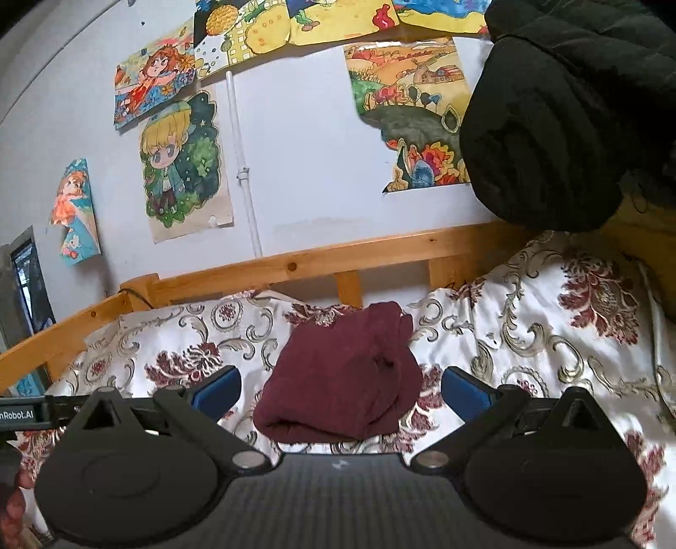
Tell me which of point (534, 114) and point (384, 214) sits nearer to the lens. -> point (534, 114)
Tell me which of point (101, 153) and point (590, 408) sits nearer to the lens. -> point (590, 408)
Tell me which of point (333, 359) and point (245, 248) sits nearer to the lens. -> point (333, 359)
